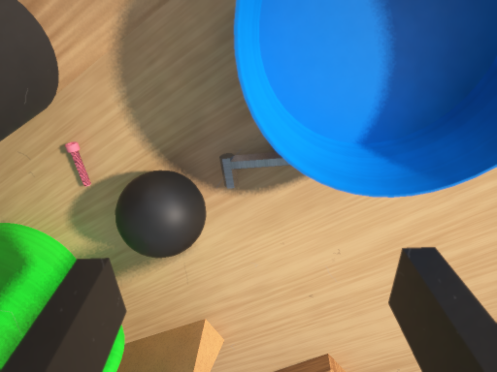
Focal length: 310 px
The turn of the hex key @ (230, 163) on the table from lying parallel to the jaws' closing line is 4°.
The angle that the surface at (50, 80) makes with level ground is 83°.
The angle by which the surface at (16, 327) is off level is 87°.
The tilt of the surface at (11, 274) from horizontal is 85°.
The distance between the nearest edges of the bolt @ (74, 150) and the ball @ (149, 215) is 27 mm.
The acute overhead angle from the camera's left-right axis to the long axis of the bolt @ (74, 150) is 84°.
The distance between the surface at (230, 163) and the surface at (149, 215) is 46 mm.
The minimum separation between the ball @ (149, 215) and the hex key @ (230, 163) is 13 mm.
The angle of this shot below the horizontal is 60°.
